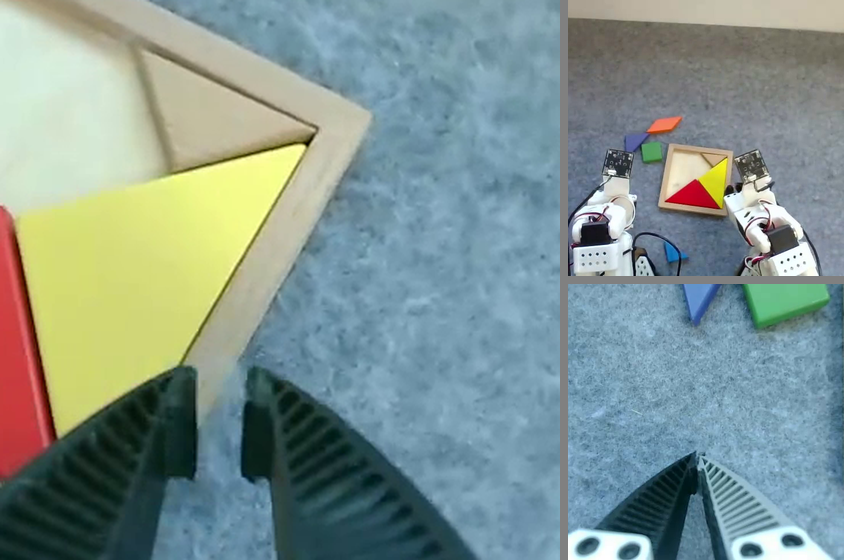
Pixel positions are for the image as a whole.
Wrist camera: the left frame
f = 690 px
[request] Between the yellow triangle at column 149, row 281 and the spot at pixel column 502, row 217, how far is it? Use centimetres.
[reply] 8.4cm
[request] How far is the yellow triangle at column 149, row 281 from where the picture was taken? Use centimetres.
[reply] 14.8cm
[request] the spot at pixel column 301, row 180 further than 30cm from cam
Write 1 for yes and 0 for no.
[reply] 0
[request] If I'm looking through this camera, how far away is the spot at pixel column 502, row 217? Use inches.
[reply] 6.5in
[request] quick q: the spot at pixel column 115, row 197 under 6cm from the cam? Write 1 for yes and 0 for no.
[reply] 0
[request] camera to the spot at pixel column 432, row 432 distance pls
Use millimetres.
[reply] 153mm
